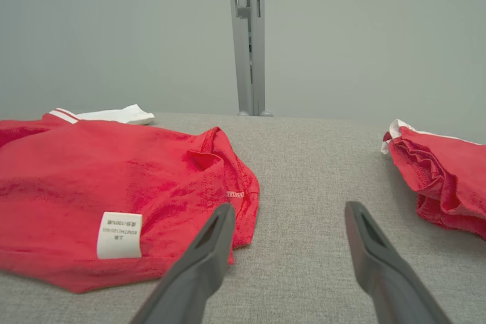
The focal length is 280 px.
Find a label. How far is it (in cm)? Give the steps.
Location: (119, 228)
Opposite edges: (118, 258), (120, 212)
Apparent size = √((120 − 118)² + (258 − 212)²) = 46 px
Physical size ≈ 2.9 cm
Depth = focal length × physical size ÷ apparent size = 280 × 2.9 ÷ 46 = 17.7 cm
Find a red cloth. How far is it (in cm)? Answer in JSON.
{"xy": [19, 187], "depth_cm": 20.6}
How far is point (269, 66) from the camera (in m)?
0.712
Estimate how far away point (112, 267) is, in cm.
17.9
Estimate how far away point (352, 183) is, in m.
0.287
